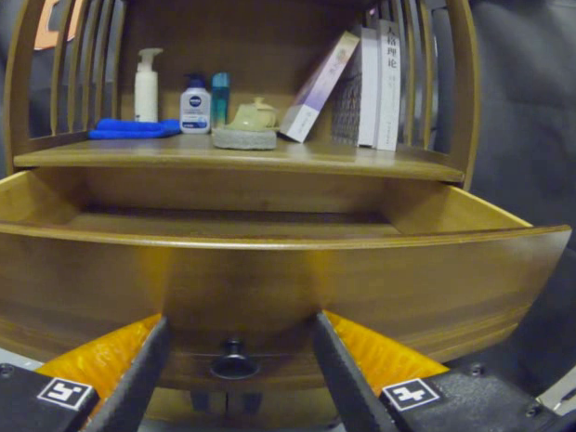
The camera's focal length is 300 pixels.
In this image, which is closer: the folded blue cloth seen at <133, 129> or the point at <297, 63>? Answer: the folded blue cloth seen at <133, 129>
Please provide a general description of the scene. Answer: The scene shows a piece of brown wooden furniture with a shelf above an open drawer. Several bottles, a blue cloth, a pale yellow object on a grey pad, and some books rest on the shelf. Two gripper fingers with orange inner sections are visible in the lower part of the view.
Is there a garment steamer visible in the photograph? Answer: No, there is no garment steamer visible in the photograph.
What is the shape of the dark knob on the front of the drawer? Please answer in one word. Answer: Round
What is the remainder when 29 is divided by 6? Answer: The remainder is 5.
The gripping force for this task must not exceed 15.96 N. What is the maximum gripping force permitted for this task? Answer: The maximum permitted gripping force is 15.96 N.
